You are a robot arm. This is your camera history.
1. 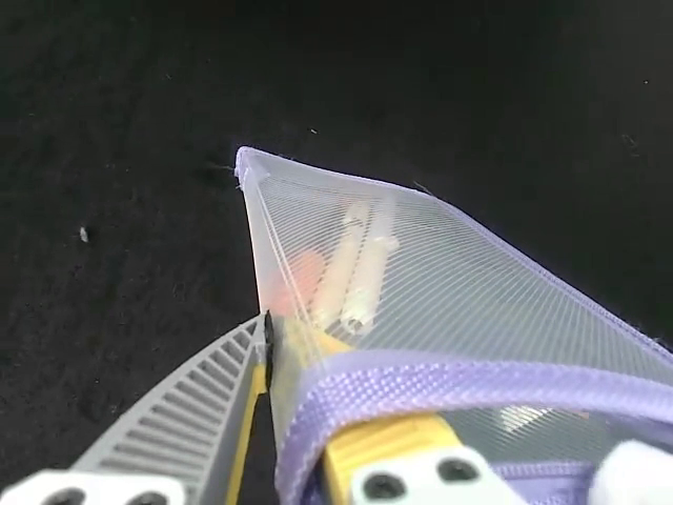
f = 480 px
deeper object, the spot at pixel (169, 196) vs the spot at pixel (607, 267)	The spot at pixel (607, 267)
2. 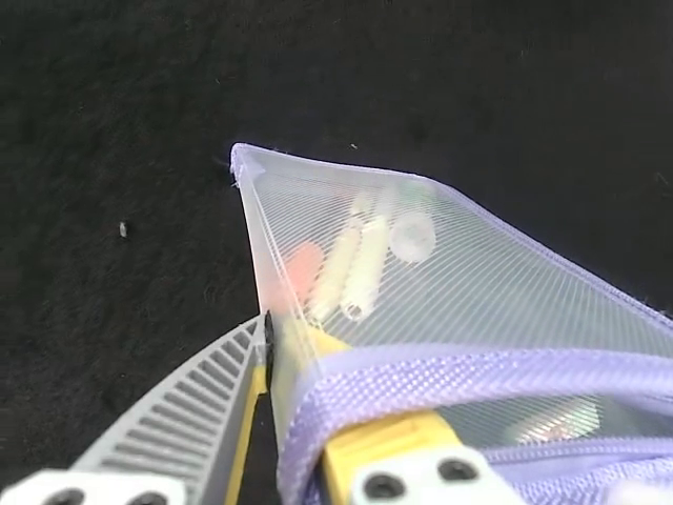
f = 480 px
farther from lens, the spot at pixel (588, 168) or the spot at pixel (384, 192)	The spot at pixel (588, 168)
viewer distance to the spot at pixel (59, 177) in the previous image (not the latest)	26 cm
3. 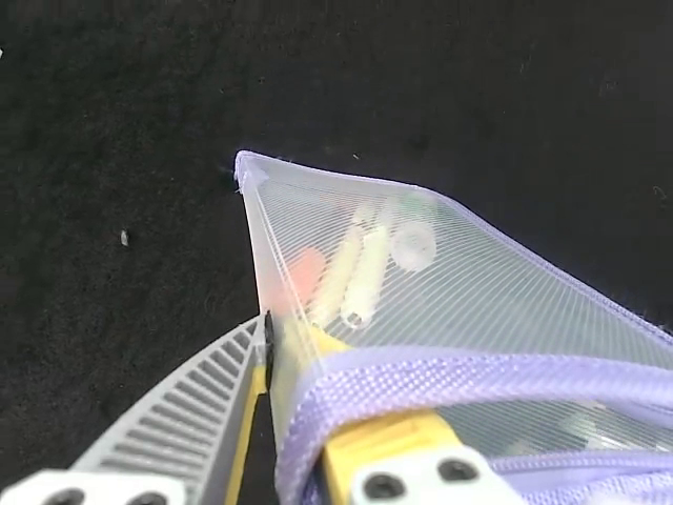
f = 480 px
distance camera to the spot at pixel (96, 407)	25 cm
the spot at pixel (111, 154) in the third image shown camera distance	26 cm
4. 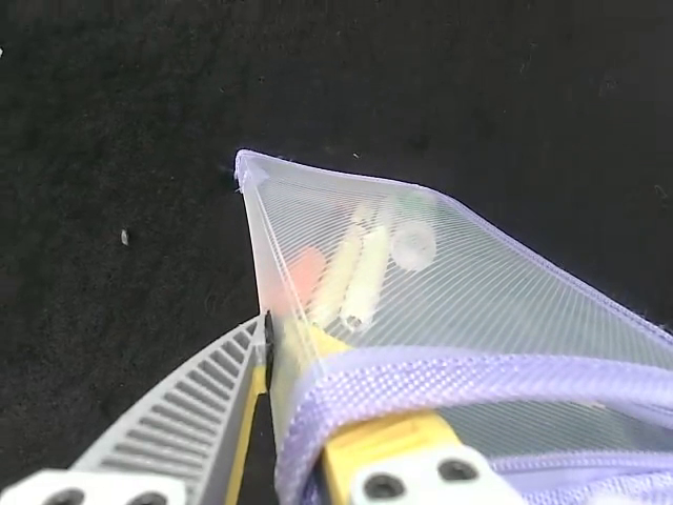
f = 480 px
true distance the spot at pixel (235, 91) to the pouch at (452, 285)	16 cm
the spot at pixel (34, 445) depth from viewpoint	25 cm
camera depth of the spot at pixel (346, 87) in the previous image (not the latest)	29 cm
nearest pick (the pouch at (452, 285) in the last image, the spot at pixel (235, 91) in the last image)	The pouch at (452, 285) in the last image
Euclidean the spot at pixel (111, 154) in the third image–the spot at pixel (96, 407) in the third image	14 cm
